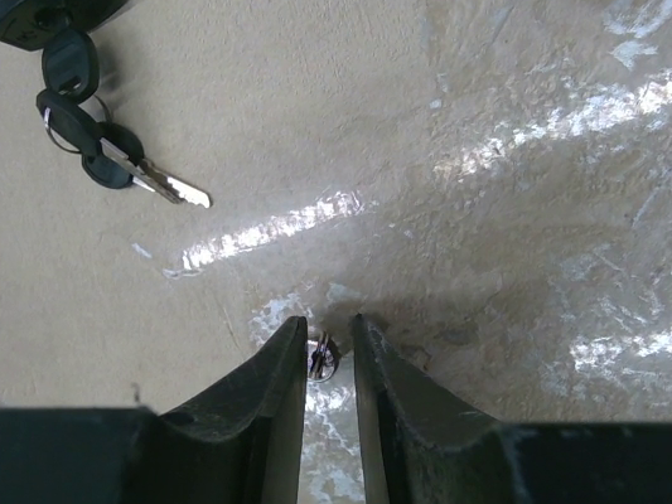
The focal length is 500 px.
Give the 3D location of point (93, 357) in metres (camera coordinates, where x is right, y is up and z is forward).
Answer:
(-0.097, -0.042, 0.197)

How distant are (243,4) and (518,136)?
9.2 cm

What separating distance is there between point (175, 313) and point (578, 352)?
131 millimetres

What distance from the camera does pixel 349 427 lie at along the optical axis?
0.518ft

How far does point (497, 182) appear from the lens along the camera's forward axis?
0.133 meters

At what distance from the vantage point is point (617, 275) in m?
0.125

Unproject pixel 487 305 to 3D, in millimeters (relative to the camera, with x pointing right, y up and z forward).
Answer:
(42, -15, 137)

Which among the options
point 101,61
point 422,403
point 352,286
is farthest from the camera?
point 101,61

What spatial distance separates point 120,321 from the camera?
0.619 ft

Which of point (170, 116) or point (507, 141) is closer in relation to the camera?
point (507, 141)

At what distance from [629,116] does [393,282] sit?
7.3cm

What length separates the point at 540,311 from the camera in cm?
13.2

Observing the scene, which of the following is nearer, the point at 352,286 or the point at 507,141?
the point at 507,141

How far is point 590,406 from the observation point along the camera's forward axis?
13.0 cm

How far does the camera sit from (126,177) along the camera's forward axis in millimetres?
172

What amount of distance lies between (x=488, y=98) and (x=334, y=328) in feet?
0.261

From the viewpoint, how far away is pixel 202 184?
0.167 metres

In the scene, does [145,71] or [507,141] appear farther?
[145,71]

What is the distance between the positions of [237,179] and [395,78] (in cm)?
5.9

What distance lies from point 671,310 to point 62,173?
0.674 feet

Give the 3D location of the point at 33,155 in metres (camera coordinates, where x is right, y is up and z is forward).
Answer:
(-0.120, 0.038, 0.195)

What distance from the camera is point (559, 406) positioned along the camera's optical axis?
0.133 m

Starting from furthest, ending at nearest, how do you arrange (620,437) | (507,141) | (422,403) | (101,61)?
(101,61), (507,141), (422,403), (620,437)
